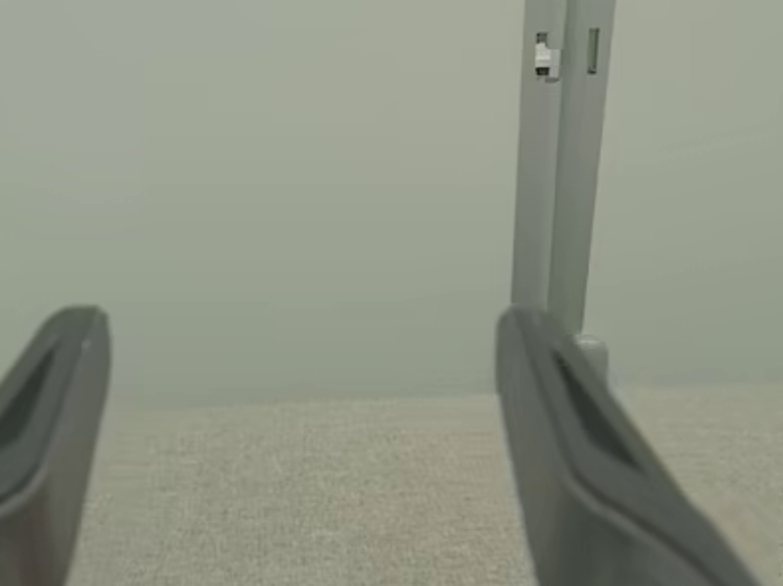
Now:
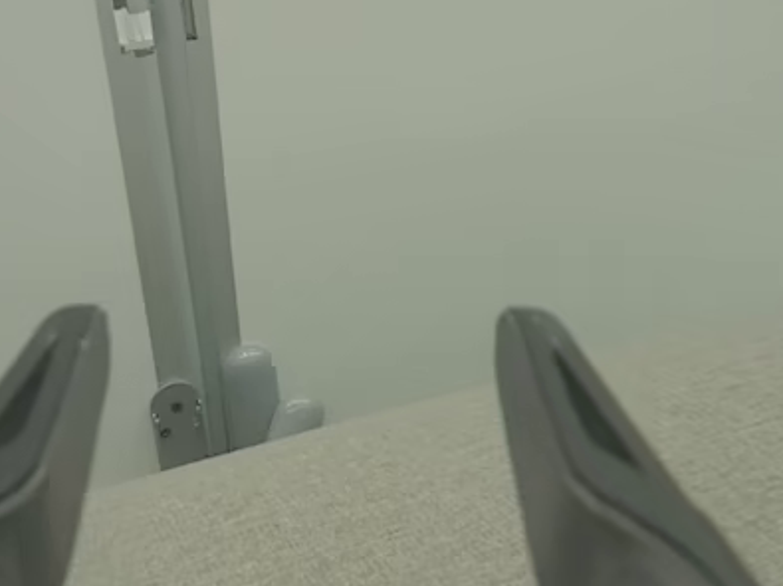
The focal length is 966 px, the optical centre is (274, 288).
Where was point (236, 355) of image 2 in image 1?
[576, 343]
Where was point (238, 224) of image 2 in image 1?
[600, 233]
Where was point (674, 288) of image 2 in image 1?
out of view
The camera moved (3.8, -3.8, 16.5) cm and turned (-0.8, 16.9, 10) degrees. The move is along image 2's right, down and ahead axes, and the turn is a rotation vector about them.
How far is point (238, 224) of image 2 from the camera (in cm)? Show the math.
Match in image 1: (600, 233)
Lens distortion: small
With the camera's turn undone = (600, 233) rotated by (0.8, -16.9, -10) degrees = (290, 194)
Shift in x = 290 - 238 = 52 px
Pixels from centre = 290 - 274 = 16 px
Depth = (focal length · move right - pixels from centre · move ahead) / shift = (966 · 3.8 - 16 · 16.5) / 52 = (3670.8 - 264) / 52 = 3406.8 / 52 = 65.5 cm
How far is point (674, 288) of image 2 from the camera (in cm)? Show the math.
Match in image 1: out of view, so can't triangulate
Depth by eye ≈ 82.7 cm
